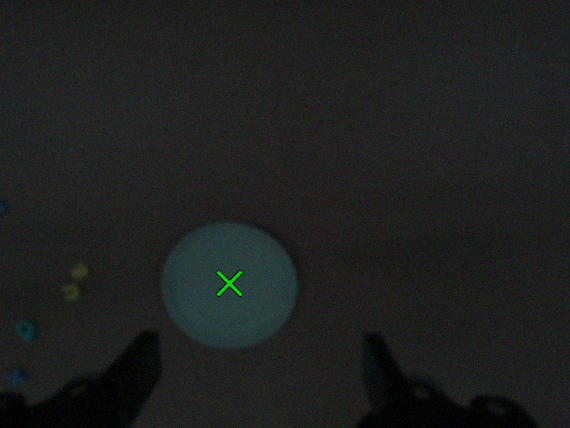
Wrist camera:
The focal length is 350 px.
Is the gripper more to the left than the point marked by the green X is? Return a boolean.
False
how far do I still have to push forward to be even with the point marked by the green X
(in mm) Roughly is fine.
Something like 360 mm.
